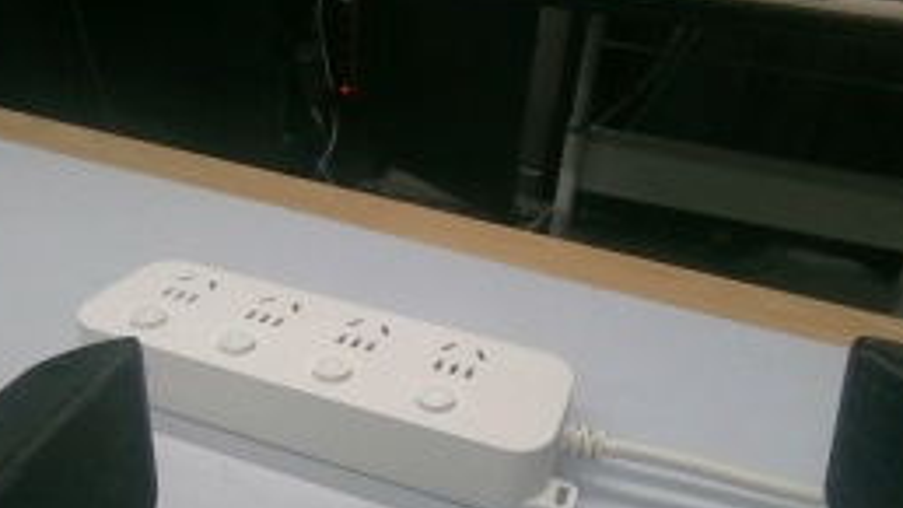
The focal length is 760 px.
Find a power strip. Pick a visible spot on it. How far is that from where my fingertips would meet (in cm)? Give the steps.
Where the fingertips would meet: pixel (468, 362), depth ≈ 11.2 cm
Power strip: pixel (390, 397), depth ≈ 28.1 cm
Ahead = object depth − fingertip depth = 28.1 − 11.2 = 16.9 cm
Right of the fingertips ≈ -1.6 cm
Down from the fingertips ≈ 2.3 cm
Straight-line distance = √(ahead² + right² + down²) = √(16.9² + (-1.6)² + 2.3²) = 17.1 cm
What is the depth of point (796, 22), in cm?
102.5
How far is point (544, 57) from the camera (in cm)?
216.5
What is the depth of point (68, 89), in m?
1.597
